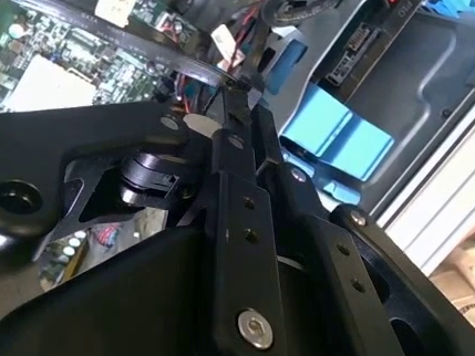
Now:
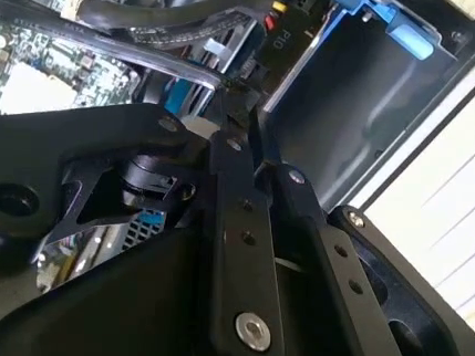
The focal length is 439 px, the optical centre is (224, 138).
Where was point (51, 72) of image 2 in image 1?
[68, 65]
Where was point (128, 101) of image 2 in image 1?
[145, 95]
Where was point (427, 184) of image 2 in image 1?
hidden
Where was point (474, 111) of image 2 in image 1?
hidden
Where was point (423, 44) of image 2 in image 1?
out of view
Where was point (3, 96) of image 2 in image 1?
[14, 92]
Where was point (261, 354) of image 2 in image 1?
on the gripper
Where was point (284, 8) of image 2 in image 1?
out of view
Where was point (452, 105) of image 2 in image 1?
out of view
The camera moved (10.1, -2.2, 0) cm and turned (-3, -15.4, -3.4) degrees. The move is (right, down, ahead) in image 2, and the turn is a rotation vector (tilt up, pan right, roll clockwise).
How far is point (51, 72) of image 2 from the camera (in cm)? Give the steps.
Match in image 1: (68, 65)
Lens distortion: small
Corrected for the turn = (68, 65) rotated by (3, 15.4, 3.4) degrees = (196, 40)
Shift in x = 196 − 51 = 145 px
Pixels from centre = 196 − 224 = -28 px
Depth = (focal length × move right − pixels from centre × move ahead) ÷ shift = (439 × 10.1 − (-28) × 0) ÷ 145 = (4433.9 − 0) ÷ 145 = 4433.9 ÷ 145 = 30.6 cm
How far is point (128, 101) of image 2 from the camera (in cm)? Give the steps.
Match in image 1: (145, 95)
Lens distortion: small
Corrected for the turn = (145, 95) rotated by (3, 15.4, 3.4) degrees = (267, 71)
Shift in x = 267 − 128 = 139 px
Pixels from centre = 267 − 224 = 43 px
Depth = (focal length × move right − pixels from centre × move ahead) ÷ shift = (439 × 10.1 − 43 × 0) ÷ 139 = (4433.9 − 0) ÷ 139 = 4433.9 ÷ 139 = 31.9 cm
